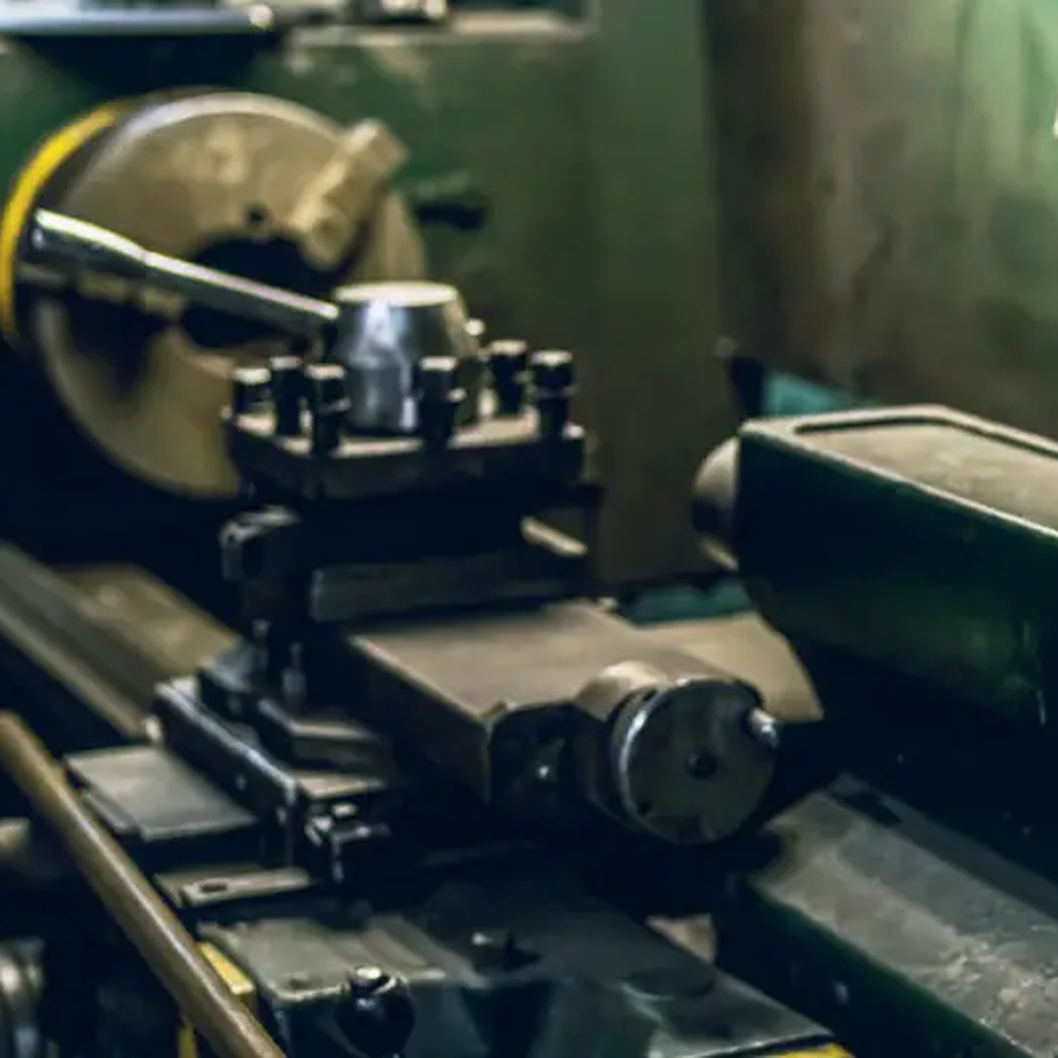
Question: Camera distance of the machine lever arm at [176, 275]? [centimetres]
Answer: ~204 centimeters.

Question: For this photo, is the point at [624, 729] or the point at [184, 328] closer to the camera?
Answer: The point at [624, 729].

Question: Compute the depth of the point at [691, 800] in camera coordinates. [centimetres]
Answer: ~178 centimeters.

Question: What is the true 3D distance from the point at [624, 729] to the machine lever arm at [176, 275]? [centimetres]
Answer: ~45 centimeters.

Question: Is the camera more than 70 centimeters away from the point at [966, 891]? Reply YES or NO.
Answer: YES.

